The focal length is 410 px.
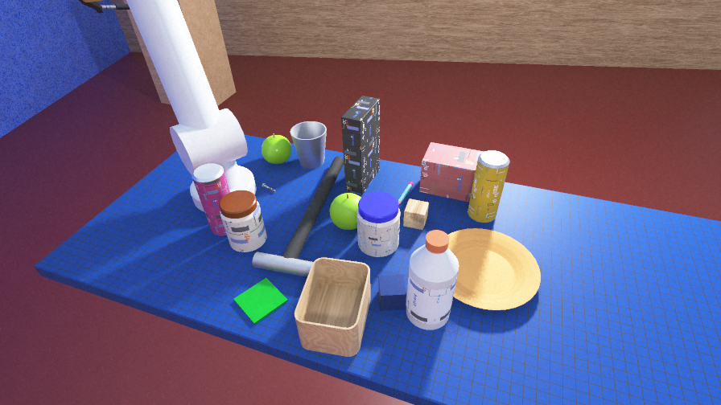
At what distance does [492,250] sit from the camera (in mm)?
720

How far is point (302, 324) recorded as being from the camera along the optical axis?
1.801ft

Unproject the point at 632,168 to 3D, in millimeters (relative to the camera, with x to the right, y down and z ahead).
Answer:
(1539, -193, 2327)

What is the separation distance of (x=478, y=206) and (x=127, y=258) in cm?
63.9

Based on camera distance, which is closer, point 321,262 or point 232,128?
point 321,262

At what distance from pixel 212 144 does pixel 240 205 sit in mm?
137

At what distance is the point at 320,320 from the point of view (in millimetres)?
624

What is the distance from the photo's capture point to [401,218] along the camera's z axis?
2.608 ft

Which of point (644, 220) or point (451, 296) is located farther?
point (644, 220)

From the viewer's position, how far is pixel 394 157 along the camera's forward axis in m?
2.467

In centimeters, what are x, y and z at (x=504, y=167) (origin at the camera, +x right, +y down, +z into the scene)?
(24.2, -5.9, 69.5)

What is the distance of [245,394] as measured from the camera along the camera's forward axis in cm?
140.8

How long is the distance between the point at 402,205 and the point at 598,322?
1.261 ft

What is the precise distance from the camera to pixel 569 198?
0.827 meters

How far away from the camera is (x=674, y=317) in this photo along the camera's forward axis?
61.5 centimetres

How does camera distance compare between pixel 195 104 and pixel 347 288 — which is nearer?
pixel 347 288

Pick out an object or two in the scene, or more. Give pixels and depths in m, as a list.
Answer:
- bin (334, 306): 0.642 m
- can (488, 186): 0.719 m
- plate (492, 269): 0.689 m
- jar (378, 223): 0.668 m

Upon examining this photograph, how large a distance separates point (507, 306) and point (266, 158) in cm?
58.2
